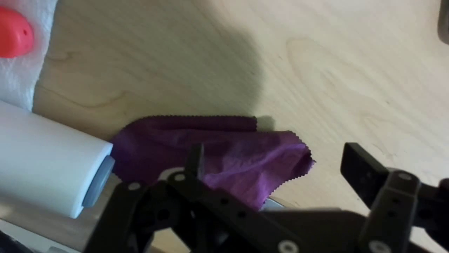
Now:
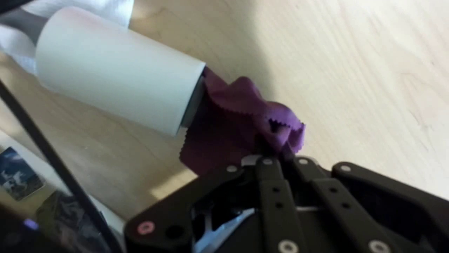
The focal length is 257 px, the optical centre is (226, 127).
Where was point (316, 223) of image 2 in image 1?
on the gripper
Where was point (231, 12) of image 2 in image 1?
[190, 87]
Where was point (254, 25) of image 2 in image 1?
[214, 94]
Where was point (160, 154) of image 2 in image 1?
hidden
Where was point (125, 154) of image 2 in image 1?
hidden
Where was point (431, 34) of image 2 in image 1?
[382, 79]
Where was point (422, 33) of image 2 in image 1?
[373, 79]
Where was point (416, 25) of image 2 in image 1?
[367, 73]
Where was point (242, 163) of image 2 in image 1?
on the gripper
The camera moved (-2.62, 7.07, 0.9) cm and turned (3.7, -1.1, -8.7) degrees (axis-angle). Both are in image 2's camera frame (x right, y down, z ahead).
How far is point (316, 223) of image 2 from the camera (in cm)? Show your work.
Same point in image 1: it moves with the camera, so can't triangulate
Depth by eye ≈ 9.0 cm
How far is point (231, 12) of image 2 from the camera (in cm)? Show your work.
Same point in image 1: (190, 87)
Lens distortion: small
With the camera's turn undone = (190, 87) rotated by (-3.7, 1.1, 8.7) degrees = (200, 99)
Parallax in y = 99 - 12 = 87 px
Pixels from centre = 99 - 127 = -28 px
Depth = (focal length · move down - pixels from centre · move ahead) / parallax = (257 · 7.07 - (-28) · 0.9) / 87 = (1816.99 - (-25.2)) / 87 = 1842.19 / 87 = 21.2 cm
